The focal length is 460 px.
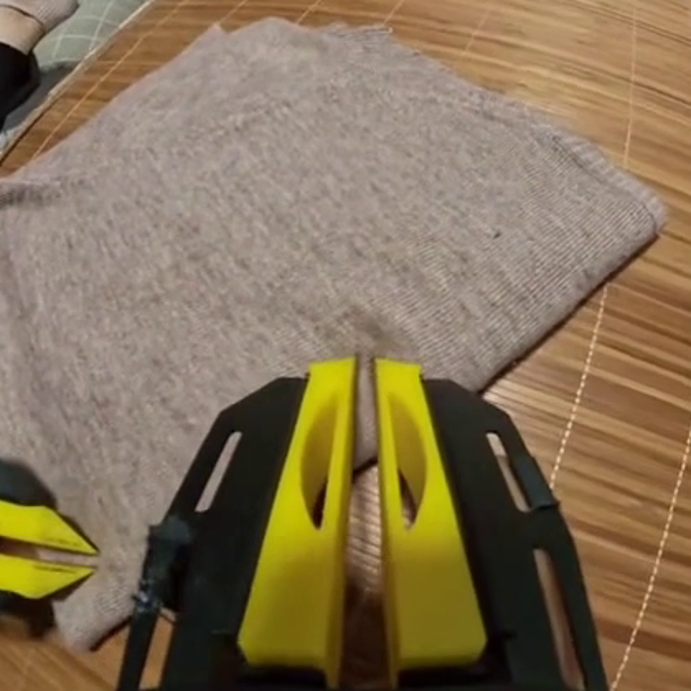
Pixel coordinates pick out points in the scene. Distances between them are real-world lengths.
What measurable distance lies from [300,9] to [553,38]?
233 mm

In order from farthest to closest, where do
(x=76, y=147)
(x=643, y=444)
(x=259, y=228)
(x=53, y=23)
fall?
(x=53, y=23)
(x=76, y=147)
(x=259, y=228)
(x=643, y=444)

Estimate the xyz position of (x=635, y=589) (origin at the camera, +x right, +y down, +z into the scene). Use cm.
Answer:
(13.7, 11.3, 17.0)

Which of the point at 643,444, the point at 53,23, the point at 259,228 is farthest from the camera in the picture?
the point at 53,23

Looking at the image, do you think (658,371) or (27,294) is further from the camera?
(27,294)

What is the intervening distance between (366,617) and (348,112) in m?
0.292

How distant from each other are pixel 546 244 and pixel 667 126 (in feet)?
0.599

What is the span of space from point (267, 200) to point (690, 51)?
420mm

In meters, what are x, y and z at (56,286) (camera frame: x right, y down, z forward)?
(-0.183, -0.040, 0.260)

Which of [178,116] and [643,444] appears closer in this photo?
[643,444]

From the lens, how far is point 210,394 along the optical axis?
219mm

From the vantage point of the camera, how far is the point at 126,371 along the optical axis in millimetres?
230

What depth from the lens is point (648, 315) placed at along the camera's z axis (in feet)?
0.725

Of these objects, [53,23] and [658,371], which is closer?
[658,371]

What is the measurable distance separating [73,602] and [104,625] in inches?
0.81

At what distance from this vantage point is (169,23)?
1.335 ft

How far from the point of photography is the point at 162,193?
0.273 metres

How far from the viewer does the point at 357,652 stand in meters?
0.176

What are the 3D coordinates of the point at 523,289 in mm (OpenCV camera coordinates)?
(88, -29, 217)

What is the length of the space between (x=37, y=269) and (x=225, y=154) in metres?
0.146

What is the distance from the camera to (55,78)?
534 mm

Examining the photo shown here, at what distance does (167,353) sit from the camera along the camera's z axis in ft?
0.757

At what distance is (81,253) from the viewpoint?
0.266 m
